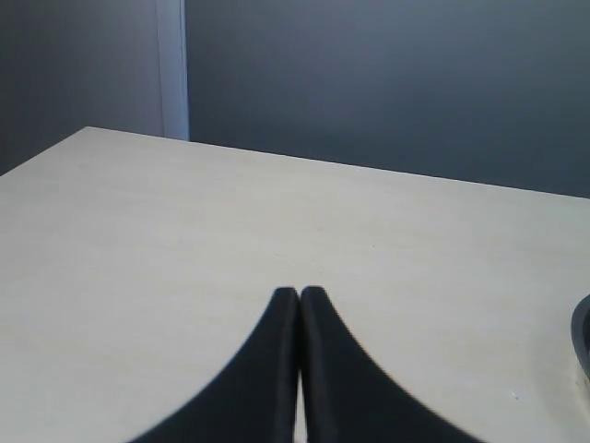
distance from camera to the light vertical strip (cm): 88
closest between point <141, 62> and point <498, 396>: point <498, 396>
